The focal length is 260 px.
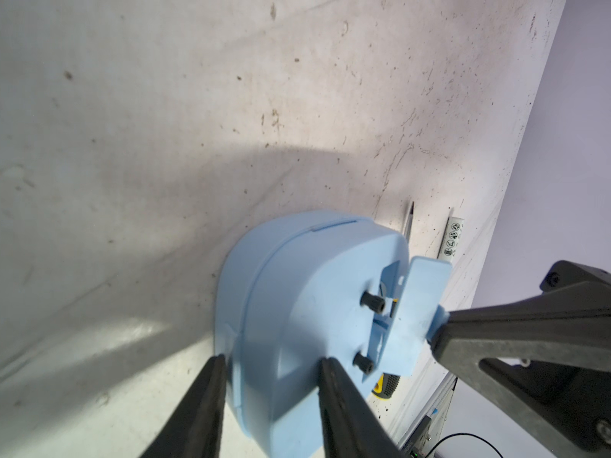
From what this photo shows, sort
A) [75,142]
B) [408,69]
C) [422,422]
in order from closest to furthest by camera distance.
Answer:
1. [75,142]
2. [408,69]
3. [422,422]

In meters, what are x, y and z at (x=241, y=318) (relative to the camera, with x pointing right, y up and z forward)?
(-0.022, -0.028, 0.085)

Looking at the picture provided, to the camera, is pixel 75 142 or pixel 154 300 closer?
pixel 75 142

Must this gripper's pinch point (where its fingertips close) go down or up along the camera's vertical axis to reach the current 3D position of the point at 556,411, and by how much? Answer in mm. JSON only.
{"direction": "down", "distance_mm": 25}

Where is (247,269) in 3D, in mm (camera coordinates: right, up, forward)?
(-21, -13, 90)

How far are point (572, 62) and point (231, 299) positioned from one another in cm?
69.8

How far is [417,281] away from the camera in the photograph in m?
0.113

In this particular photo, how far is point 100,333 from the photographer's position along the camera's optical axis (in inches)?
2.88

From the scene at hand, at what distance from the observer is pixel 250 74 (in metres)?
0.086

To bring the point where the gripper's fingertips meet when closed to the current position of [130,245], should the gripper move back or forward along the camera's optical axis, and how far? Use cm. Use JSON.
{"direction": "back", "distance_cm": 2.2}

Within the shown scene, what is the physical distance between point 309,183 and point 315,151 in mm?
14

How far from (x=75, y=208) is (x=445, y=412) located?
34.27 inches

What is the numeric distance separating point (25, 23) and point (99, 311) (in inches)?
2.70

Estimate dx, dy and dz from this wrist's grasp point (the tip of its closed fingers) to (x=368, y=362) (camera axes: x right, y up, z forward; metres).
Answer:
(0.037, -0.004, 0.020)

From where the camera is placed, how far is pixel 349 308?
102mm

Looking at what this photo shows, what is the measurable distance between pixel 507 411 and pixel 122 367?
6.14 inches

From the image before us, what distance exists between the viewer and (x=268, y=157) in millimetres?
102

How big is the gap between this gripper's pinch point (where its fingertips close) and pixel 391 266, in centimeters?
6.7

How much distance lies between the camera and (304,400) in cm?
9.4

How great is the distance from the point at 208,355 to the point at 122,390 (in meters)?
0.032

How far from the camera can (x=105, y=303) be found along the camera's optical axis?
7.2 centimetres

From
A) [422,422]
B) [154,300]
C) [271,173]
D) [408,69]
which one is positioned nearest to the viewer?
[154,300]

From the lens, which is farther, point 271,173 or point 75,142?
point 271,173

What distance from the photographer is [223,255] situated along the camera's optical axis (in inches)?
3.90

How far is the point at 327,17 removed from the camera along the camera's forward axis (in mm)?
105

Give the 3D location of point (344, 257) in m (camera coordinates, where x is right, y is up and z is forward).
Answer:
(0.013, -0.009, 0.091)

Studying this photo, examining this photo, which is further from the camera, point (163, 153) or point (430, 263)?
point (430, 263)
